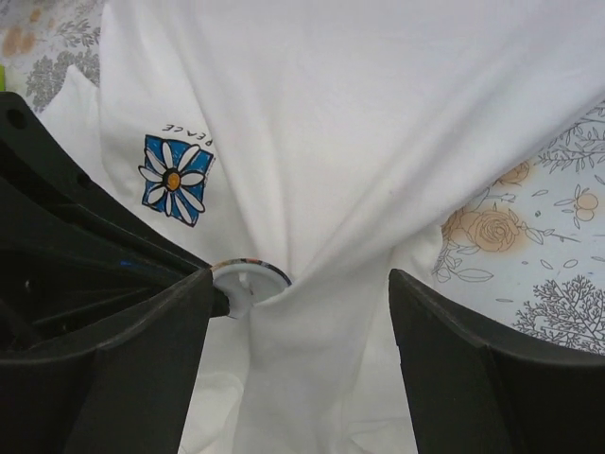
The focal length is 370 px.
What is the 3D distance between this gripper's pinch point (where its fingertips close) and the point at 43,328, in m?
0.109

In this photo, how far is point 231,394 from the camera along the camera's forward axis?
0.967ft

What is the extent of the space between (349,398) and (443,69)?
23.8 centimetres

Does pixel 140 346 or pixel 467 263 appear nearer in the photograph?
pixel 140 346

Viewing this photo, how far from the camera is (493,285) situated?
0.751 ft

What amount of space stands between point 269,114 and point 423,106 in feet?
0.410

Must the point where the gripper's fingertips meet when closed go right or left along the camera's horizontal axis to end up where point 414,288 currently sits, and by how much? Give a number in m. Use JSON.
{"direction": "right", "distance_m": 0.037}

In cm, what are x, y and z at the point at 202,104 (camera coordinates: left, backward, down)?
(9.3, -34.4, -11.8)

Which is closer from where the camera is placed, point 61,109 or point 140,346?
point 140,346

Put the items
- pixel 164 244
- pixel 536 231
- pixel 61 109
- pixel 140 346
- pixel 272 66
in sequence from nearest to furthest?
pixel 140 346 → pixel 164 244 → pixel 536 231 → pixel 272 66 → pixel 61 109

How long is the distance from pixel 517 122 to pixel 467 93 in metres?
0.037

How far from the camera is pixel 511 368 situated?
0.061 metres

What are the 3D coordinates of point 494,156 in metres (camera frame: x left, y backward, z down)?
(-0.122, -0.234, -0.047)

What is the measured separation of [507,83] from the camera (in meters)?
0.238

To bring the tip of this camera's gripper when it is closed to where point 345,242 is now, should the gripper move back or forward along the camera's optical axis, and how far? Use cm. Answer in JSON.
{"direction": "forward", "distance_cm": 7.4}

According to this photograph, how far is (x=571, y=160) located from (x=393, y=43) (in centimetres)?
14.5

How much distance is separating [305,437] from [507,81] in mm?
279

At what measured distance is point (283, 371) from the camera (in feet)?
0.916

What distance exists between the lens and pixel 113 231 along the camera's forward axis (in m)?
0.155

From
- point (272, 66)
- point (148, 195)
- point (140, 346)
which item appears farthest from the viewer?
point (148, 195)

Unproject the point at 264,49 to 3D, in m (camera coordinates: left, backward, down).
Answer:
(0.034, -0.322, -0.158)

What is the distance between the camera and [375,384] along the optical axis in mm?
250

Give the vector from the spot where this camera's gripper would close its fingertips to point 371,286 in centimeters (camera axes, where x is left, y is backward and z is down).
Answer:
(-4.8, -10.4, 1.8)

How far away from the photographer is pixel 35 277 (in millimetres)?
148

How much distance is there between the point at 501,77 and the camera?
24.0 centimetres

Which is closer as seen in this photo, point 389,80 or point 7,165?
point 7,165

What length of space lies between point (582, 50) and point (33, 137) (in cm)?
29.6
